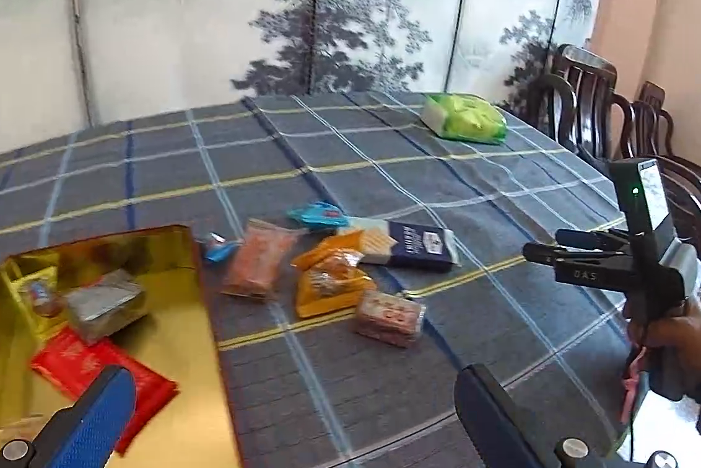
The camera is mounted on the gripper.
**Question:** For a 3 cm opening, is the small yellow-wrapped sweet at pixel (x=330, y=284) narrow enough?
A) No
B) Yes
**Answer:** A

**Question:** Identify whichever of the red snack packet at pixel (x=69, y=362) and the small yellow-wrapped sweet at pixel (x=330, y=284) lies farther from the camera.
A) the small yellow-wrapped sweet
B) the red snack packet
**Answer:** A

